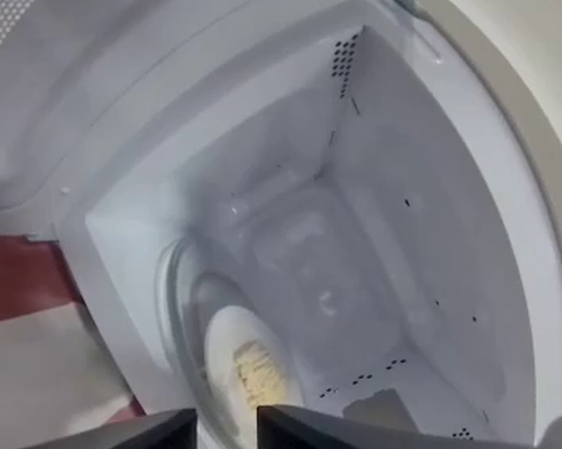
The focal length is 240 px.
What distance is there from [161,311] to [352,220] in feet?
0.917

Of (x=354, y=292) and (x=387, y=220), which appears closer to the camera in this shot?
(x=387, y=220)

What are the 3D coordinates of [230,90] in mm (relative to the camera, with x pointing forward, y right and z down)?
(109, -20, -62)

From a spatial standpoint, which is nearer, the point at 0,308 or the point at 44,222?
the point at 0,308

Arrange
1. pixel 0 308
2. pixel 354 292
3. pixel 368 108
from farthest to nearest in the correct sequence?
pixel 354 292 → pixel 368 108 → pixel 0 308

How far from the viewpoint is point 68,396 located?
67 mm

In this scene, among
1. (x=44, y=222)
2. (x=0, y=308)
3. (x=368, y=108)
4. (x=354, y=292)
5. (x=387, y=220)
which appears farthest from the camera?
(x=354, y=292)

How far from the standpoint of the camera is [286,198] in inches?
13.89

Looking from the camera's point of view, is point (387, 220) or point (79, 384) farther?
point (387, 220)

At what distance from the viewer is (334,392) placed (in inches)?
11.63

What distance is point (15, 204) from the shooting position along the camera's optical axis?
0.071 m

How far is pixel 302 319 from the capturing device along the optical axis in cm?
34.3

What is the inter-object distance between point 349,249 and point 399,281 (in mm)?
79

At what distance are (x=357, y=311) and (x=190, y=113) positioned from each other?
324mm

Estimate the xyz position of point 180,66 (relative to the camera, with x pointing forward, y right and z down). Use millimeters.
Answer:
(86, -34, -64)

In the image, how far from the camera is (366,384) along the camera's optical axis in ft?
0.936

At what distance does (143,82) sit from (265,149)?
0.527ft

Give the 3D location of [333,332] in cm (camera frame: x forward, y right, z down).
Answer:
(33.7, 8.2, 15.2)

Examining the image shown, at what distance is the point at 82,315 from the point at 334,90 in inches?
8.34

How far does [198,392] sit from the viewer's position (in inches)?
4.08

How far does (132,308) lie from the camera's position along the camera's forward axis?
0.104 meters

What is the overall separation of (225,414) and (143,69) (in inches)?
6.63

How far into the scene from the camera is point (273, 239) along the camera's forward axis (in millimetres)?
356
